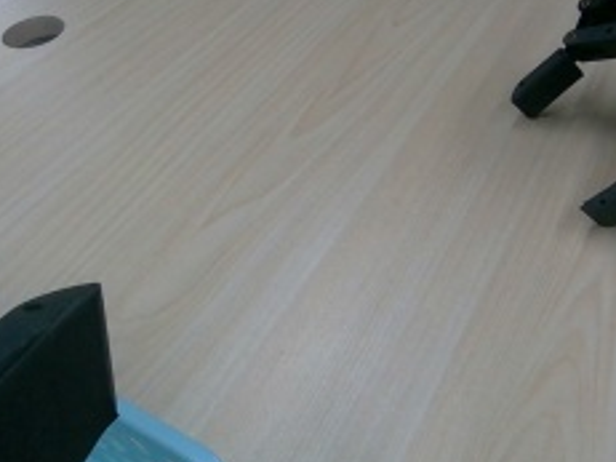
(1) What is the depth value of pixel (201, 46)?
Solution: 17.6 inches
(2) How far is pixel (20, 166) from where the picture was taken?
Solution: 14.6 inches
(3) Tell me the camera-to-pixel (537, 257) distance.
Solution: 11.5 inches
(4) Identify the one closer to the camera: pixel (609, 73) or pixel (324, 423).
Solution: Pixel (324, 423)
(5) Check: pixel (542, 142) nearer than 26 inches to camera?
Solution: Yes
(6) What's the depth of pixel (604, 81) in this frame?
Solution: 15.1 inches
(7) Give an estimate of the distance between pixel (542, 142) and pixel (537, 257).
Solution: 3.6 inches
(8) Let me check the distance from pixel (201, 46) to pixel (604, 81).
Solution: 11.4 inches
